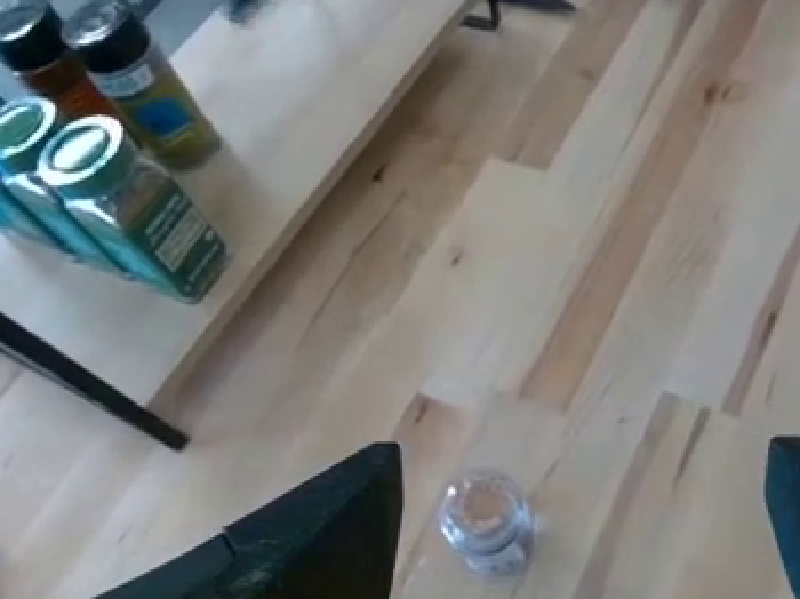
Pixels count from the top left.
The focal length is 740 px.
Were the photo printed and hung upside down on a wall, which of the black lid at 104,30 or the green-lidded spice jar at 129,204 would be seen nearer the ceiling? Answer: the green-lidded spice jar
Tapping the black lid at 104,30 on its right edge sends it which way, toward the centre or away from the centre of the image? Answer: away from the centre
